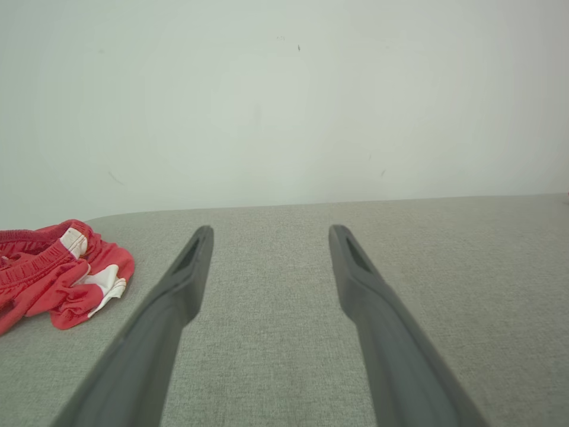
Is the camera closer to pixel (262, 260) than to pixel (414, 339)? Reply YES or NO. NO
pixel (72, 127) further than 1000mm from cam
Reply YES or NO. NO
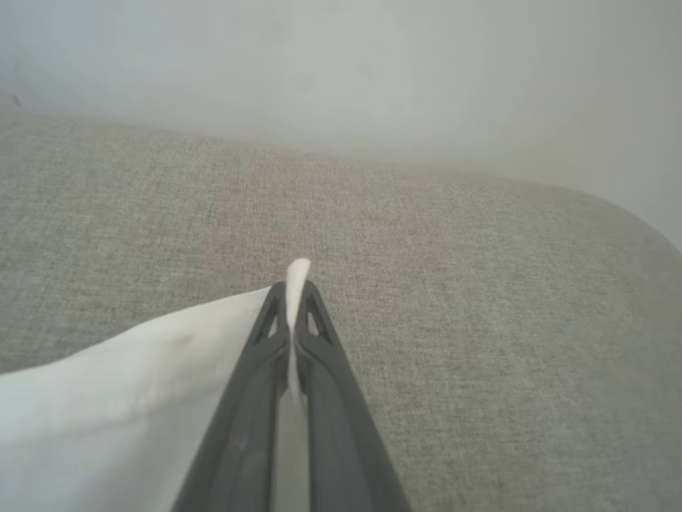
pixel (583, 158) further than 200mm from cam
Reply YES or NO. YES
